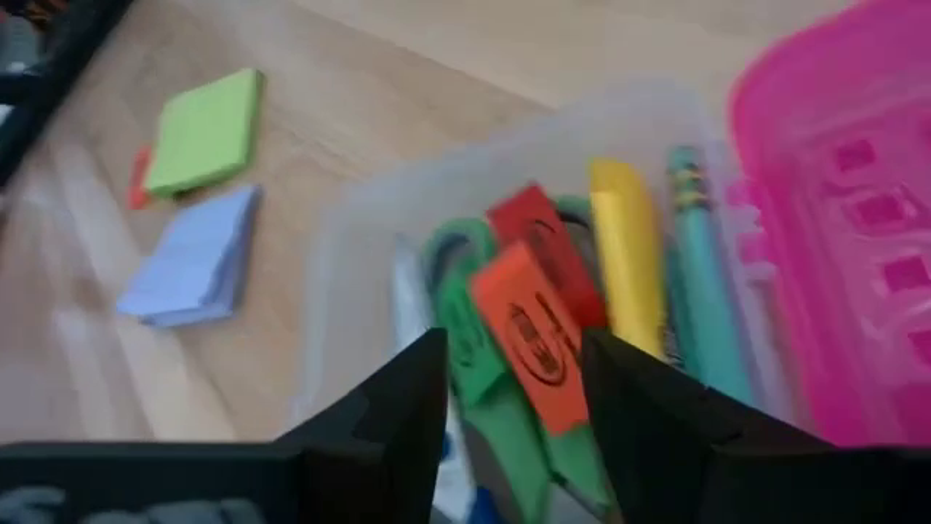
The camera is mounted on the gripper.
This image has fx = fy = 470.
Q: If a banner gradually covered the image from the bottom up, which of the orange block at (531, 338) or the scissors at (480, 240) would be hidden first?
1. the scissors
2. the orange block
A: 2. the orange block
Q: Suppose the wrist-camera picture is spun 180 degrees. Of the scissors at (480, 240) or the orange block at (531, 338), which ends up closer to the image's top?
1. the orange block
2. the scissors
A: 1. the orange block
